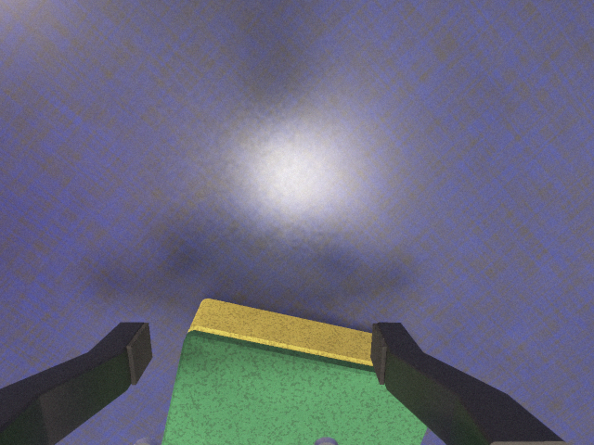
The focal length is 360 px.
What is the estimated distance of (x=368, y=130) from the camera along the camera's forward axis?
0.147m

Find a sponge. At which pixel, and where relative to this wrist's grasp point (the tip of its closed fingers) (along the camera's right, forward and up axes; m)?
(280,384), offset (0.006, 0.010, -0.020)

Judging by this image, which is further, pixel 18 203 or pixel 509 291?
pixel 509 291

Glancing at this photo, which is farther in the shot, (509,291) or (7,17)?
(509,291)

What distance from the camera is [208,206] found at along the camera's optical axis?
5.99 inches

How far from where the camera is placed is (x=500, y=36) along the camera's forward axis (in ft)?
0.463

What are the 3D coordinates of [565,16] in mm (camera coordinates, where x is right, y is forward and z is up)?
(106, 140, 81)

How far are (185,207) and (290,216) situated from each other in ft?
0.147

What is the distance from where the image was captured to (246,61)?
0.455ft

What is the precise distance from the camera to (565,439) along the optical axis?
7.60 inches

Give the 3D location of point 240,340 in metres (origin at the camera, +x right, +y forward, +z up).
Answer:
(-0.021, 0.136, -0.045)

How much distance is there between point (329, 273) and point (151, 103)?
103mm

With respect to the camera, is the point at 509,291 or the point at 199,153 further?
the point at 509,291

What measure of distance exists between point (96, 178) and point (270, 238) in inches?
3.00

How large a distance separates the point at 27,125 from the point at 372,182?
0.141 metres

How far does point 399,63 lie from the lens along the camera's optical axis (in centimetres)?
14.2

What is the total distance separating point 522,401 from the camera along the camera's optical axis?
7.30 inches

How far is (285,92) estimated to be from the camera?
0.142 metres
